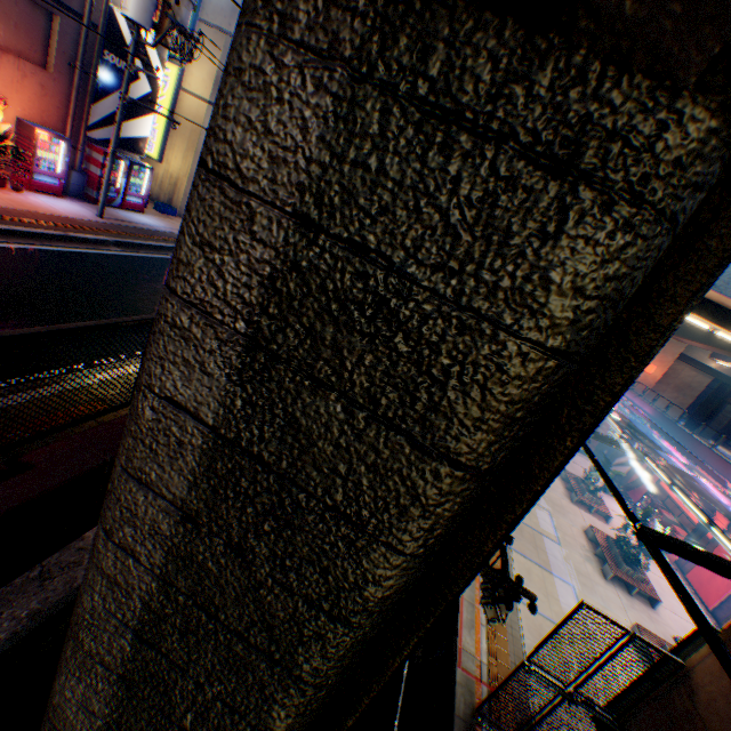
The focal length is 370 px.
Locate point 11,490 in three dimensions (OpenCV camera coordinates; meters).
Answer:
(-2.88, 1.02, 2.98)

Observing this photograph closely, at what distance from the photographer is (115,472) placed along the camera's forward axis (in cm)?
156

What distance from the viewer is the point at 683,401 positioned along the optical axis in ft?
139

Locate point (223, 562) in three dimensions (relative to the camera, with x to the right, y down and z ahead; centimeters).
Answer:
(-57, 79, 146)

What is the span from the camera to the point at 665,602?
19.5m

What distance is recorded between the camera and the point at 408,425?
1.11 m

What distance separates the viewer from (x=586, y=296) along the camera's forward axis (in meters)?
0.92

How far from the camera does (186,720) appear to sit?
5.80ft

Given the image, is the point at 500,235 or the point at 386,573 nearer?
the point at 500,235

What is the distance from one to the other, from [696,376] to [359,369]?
55083mm

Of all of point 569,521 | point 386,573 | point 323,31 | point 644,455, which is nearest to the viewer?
point 323,31

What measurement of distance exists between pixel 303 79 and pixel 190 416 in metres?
1.12

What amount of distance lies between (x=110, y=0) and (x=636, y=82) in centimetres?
1872

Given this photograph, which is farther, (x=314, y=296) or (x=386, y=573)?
(x=386, y=573)

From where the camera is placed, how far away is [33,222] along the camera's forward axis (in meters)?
10.5

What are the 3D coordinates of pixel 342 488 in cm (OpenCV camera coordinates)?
(-8, 41, 123)

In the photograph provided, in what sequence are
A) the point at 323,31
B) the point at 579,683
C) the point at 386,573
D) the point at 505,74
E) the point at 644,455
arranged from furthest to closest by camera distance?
the point at 644,455 > the point at 579,683 > the point at 386,573 > the point at 323,31 > the point at 505,74

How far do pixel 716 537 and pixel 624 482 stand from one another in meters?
25.7

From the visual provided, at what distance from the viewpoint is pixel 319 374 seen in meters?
1.16

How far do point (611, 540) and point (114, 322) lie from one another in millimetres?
26192

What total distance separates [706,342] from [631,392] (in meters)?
9.65

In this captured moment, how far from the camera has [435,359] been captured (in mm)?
1043

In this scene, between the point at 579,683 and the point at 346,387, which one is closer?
the point at 346,387
